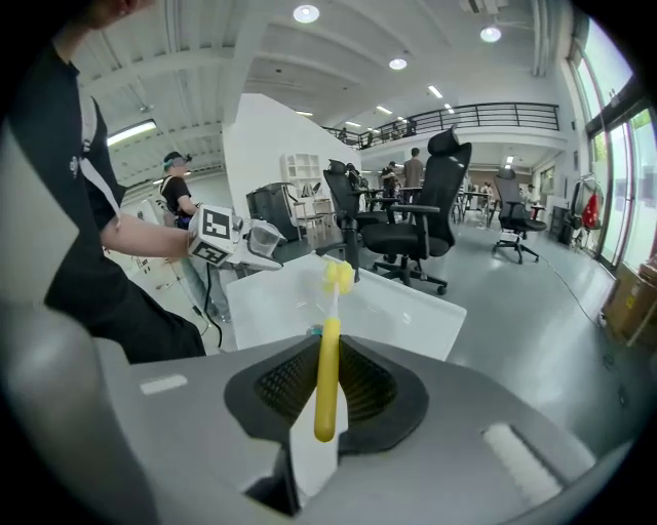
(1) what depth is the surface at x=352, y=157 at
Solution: approximately 15 ft
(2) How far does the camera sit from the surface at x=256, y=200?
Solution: approximately 8 ft
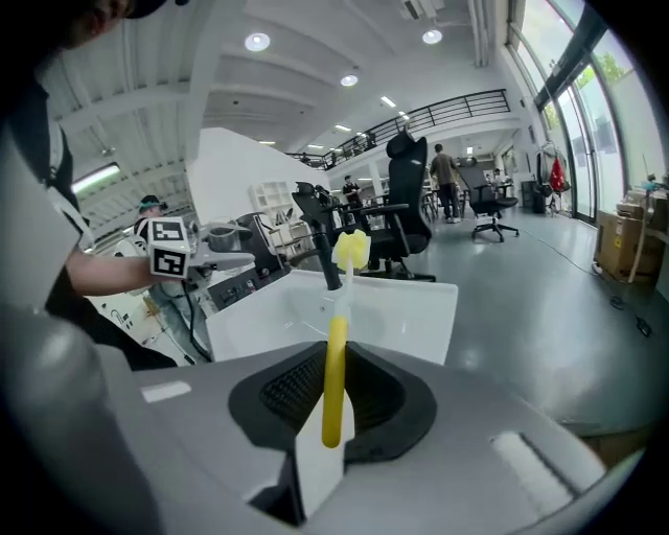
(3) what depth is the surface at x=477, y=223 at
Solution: approximately 8 ft
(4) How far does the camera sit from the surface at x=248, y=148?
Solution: approximately 10 ft
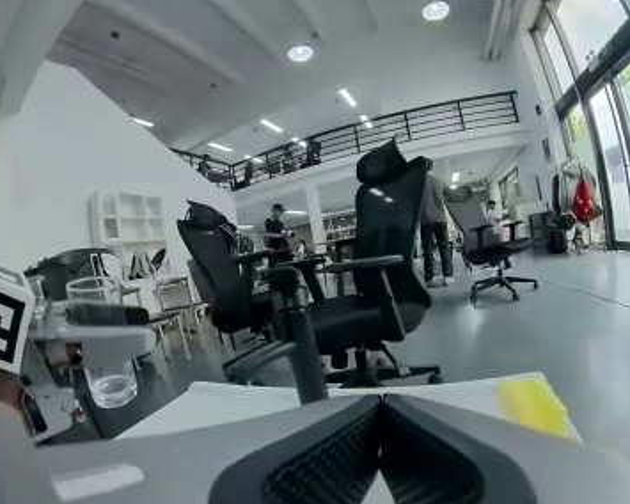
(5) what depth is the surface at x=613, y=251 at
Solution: approximately 8 ft
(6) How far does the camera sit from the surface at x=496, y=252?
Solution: approximately 6 ft
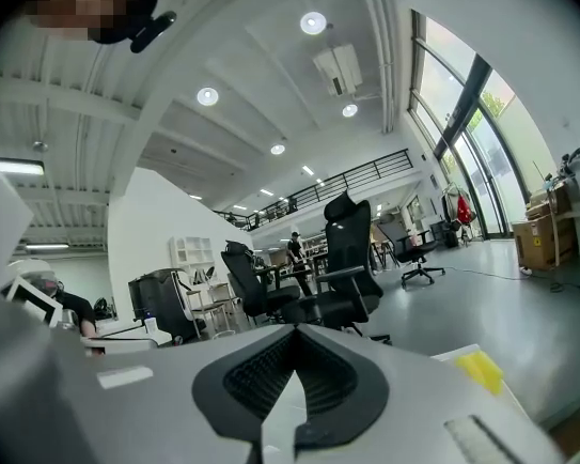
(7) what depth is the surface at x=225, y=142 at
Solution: approximately 19 ft
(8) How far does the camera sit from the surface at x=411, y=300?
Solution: approximately 4 ft
